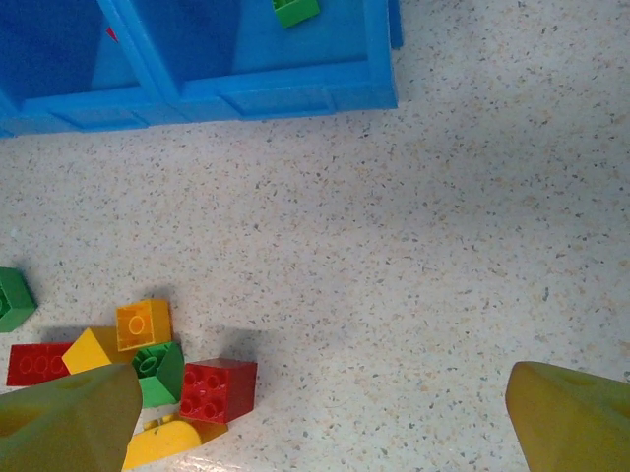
measured depth of the spot at (250, 394) = 25.3 cm
measured depth of the spot at (125, 243) = 31.7 cm
measured depth of the spot at (381, 93) = 23.3 cm
measured depth of the spot at (155, 443) = 24.1 cm
measured depth of the spot at (81, 300) = 32.0 cm
measured depth of the spot at (346, 23) = 29.0 cm
